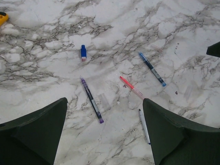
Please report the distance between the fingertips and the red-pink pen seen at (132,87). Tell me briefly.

Looks like 0.205 m.

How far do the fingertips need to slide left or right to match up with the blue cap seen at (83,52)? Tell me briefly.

Should be 0.061 m to the left.

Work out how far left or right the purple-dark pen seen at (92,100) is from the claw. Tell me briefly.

Best guess: 0.037 m to the left.

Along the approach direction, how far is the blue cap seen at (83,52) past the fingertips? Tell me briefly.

Still 0.190 m.

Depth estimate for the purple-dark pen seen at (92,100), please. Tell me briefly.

Somewhere near 0.316 m.

